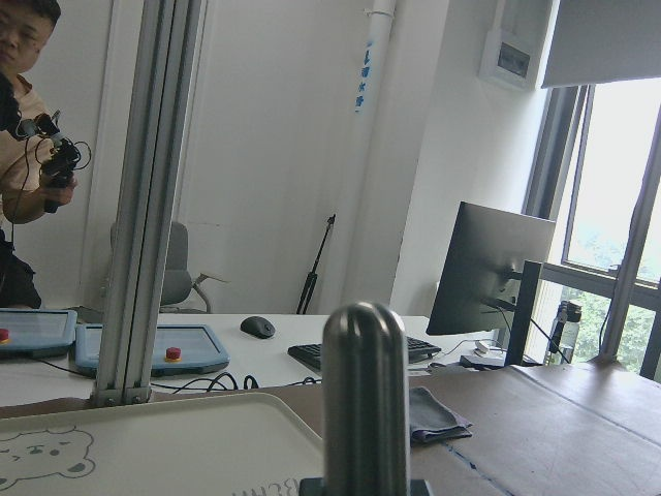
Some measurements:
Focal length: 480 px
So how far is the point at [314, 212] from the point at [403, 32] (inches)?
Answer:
Roughly 44.1 in in a straight line.
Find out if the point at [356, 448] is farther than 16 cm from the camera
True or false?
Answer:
false
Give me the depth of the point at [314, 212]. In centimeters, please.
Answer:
296.7 cm, roughly.
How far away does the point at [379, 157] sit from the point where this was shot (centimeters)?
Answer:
The depth is 260.0 cm.
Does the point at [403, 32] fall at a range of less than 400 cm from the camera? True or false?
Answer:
true
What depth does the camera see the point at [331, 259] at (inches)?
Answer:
The depth is 110.3 in.
